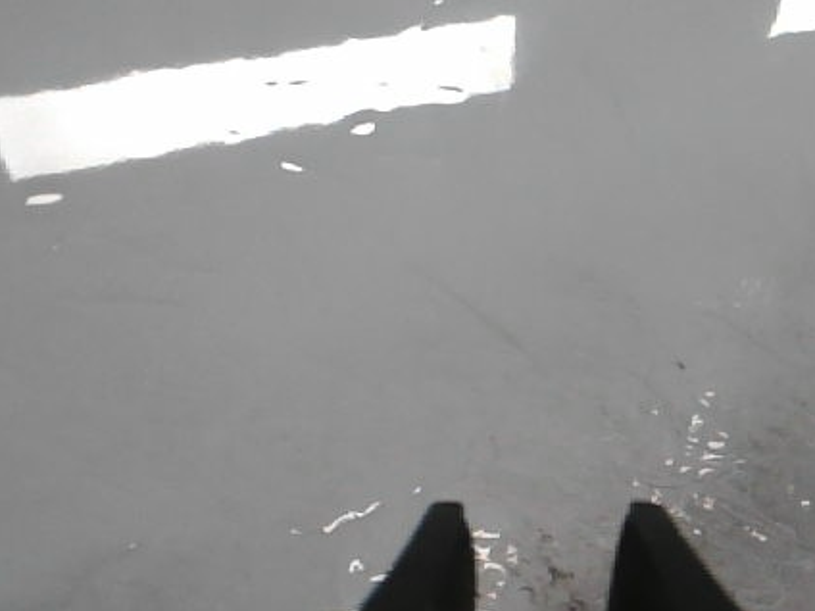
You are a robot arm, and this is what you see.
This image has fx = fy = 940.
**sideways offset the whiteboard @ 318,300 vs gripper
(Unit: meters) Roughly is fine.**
left: 0.05

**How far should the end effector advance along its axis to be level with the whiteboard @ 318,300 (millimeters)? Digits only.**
102

